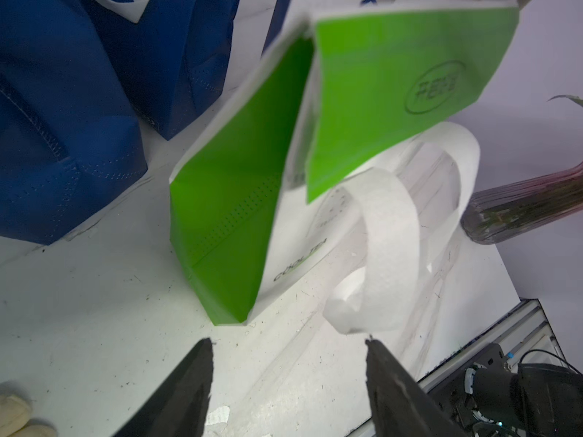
camera to the spot at pixel (x=557, y=245) distance pls
Answer: 51.4 centimetres
Which sits further from the lens, the spot at pixel (x=0, y=98) or the spot at pixel (x=230, y=36)?
Answer: the spot at pixel (x=230, y=36)
How far does the camera sit from the spot at pixel (x=533, y=91)?
Answer: 50.5 centimetres
If you measured straight from the spot at pixel (x=490, y=267) to the spot at pixel (x=533, y=91) with a ruler, what would you get?
Answer: 35.3 centimetres
Would the spot at pixel (x=490, y=267) be more than 30 centimetres from the camera in this shot? Reply YES or NO.
Answer: YES
